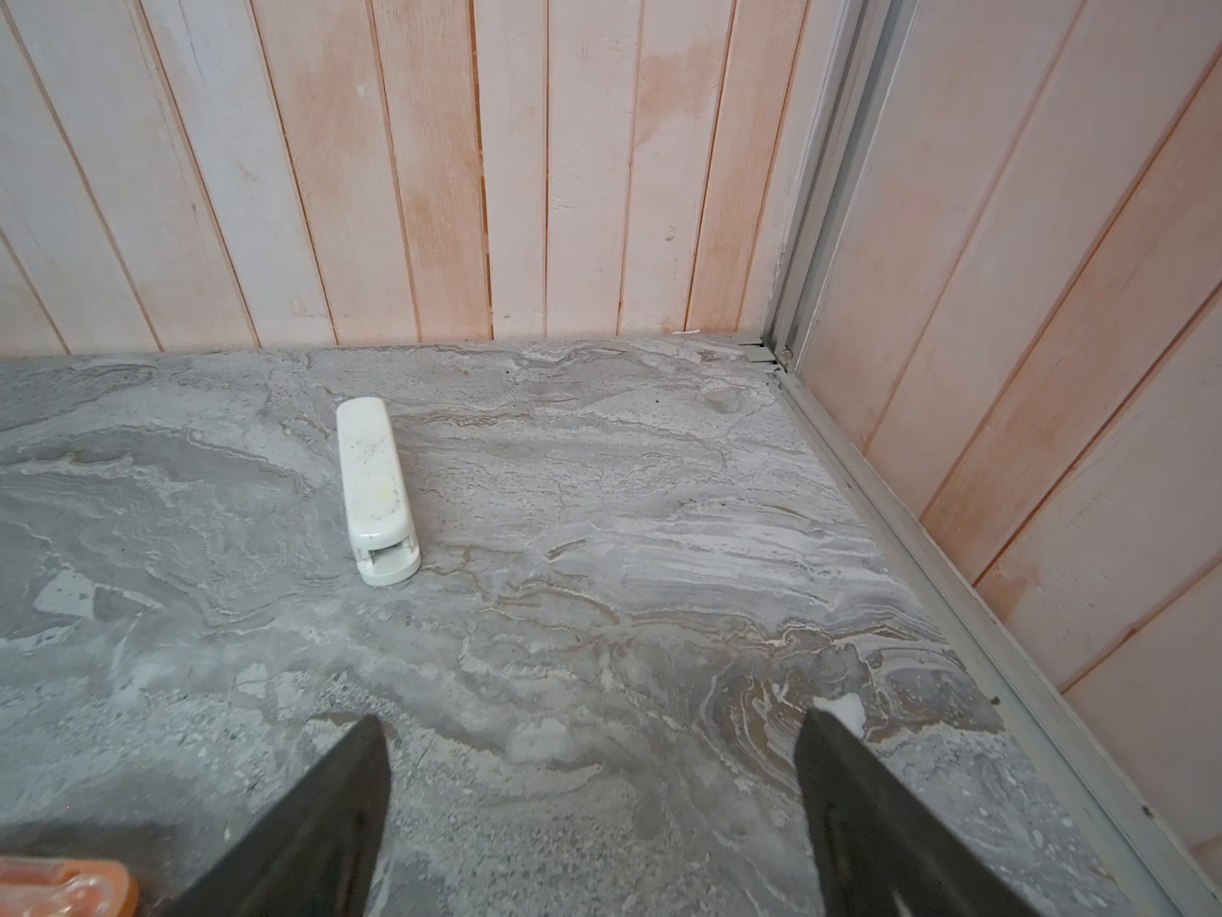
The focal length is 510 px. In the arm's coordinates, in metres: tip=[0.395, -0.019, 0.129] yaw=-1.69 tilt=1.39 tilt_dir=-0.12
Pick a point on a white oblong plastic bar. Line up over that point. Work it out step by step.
White oblong plastic bar: at (374, 494)
Spot straight below the gripper: below the image
Gap right in the image ~ -0.113 m
Gap up in the image ~ 0.148 m
Image right, in the arm's axes = (cos(yaw), sin(yaw)) = (cos(-1.69), sin(-1.69)) = (-0.119, -0.993)
Image up, in the arm's axes = (-sin(yaw), cos(yaw)) = (0.993, -0.119)
Move = gap right * image right + gap up * image up = -0.113 * (-0.119, -0.993) + 0.148 * (0.993, -0.119) = (0.160, 0.095) m
Goal = tip + move = (0.395, -0.019) + (0.160, 0.095) = (0.555, 0.076) m
Distance to move = sqrt(0.160**2 + 0.095**2) = 0.186 m
Lined up already (within 0.02 m)? 0.186 >= 0.02, so no
